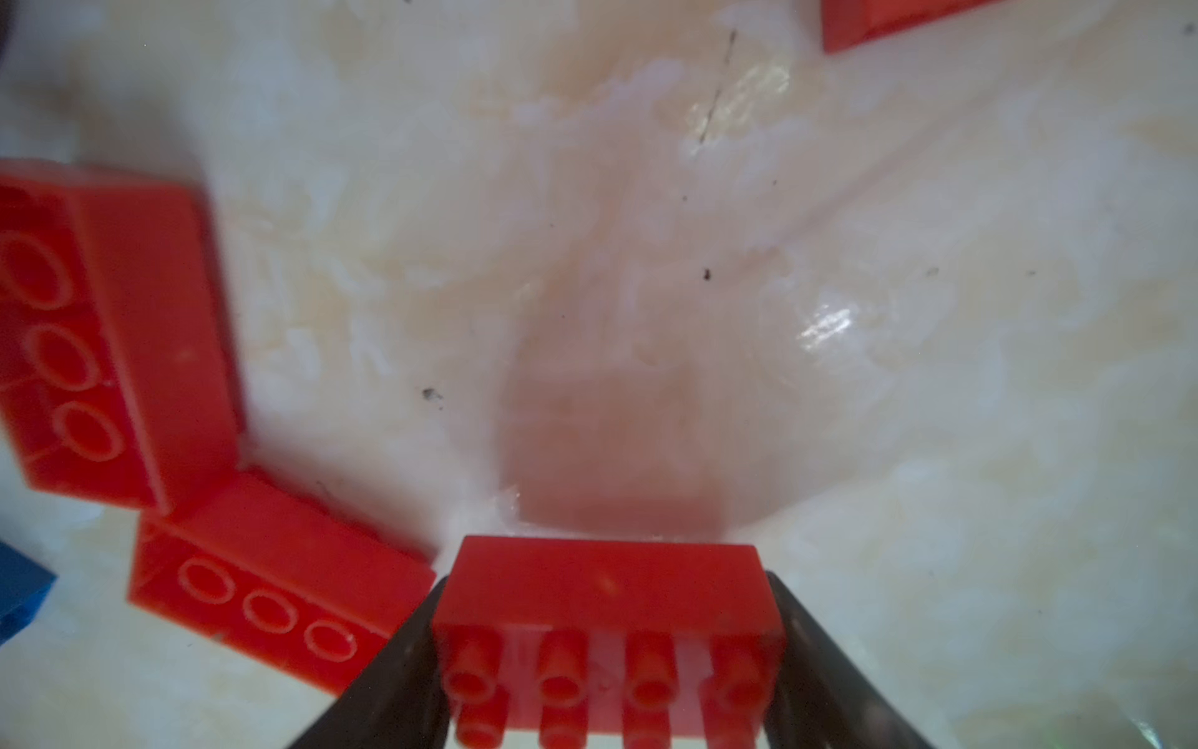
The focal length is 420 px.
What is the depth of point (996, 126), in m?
0.074
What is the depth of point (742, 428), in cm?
9.9
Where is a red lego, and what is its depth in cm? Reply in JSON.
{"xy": [588, 635], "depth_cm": 7.1}
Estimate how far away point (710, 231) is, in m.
0.084
